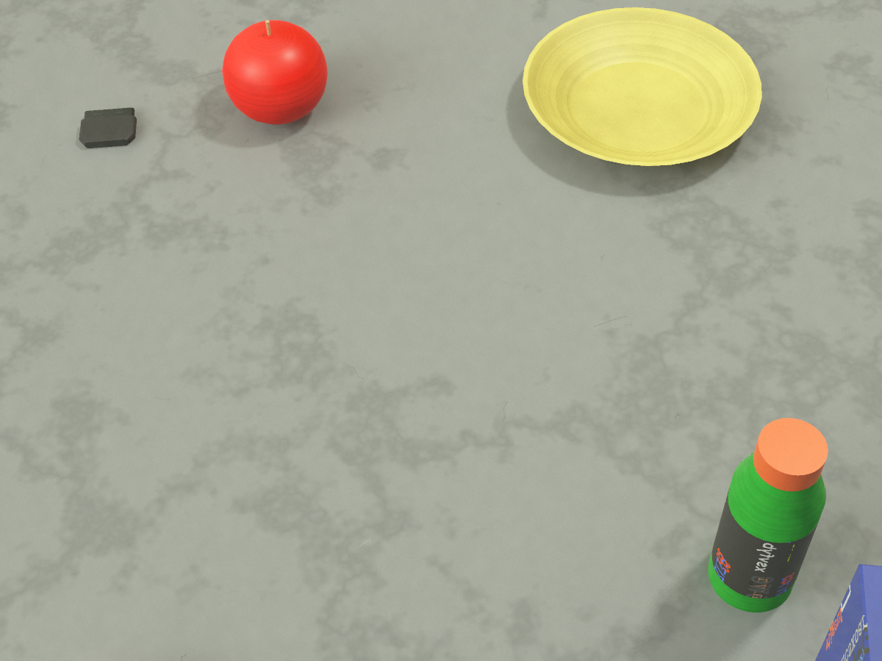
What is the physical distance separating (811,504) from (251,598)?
0.908 feet

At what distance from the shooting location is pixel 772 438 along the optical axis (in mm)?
589

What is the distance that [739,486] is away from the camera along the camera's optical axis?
1.996 ft

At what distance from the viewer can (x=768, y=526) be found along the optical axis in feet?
1.972

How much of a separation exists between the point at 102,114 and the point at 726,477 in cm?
47.2

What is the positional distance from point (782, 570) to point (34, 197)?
513 mm

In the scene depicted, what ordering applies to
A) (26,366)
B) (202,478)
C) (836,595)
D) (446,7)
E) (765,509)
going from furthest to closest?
(446,7), (26,366), (202,478), (836,595), (765,509)

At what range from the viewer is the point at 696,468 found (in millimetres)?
716

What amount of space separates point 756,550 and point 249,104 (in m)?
0.434

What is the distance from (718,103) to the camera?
0.882 meters

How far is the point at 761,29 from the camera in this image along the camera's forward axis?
3.087ft

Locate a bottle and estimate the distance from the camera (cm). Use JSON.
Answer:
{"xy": [769, 517], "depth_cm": 59.8}

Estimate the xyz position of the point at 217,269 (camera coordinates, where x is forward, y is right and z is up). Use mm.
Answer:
(811, -135, 37)

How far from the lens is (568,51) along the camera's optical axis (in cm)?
90.8

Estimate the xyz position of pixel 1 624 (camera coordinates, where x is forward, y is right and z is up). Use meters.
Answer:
(0.668, -0.219, -0.146)

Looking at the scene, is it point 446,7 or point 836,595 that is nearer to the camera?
point 836,595

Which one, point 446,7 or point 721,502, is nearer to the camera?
point 721,502

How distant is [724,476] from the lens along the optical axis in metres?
0.713
